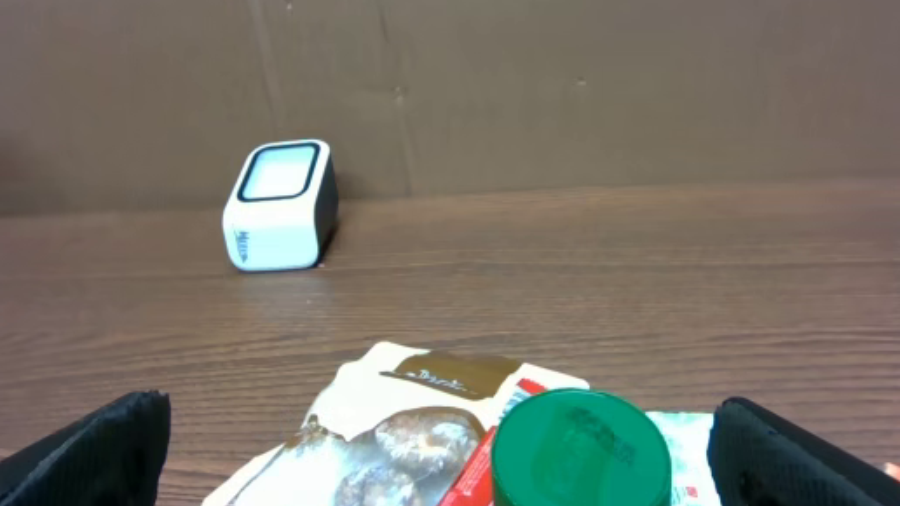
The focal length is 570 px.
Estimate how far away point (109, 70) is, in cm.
66.3
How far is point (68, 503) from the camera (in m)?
0.071
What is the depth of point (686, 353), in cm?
36.5
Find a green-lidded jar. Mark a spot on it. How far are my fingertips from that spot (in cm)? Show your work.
Where the fingertips would meet: pixel (440, 423), depth ≈ 9.5 cm
Green-lidded jar: pixel (581, 463), depth ≈ 20.3 cm
Forward = object depth - fingertip depth = 20.3 - 9.5 = 10.8 cm
Right of the fingertips ≈ 5.1 cm
Down from the fingertips ≈ 5.4 cm
Total distance = √(forward² + right² + down²) = √(10.8² + 5.1² + 5.4²) = 13.1 cm
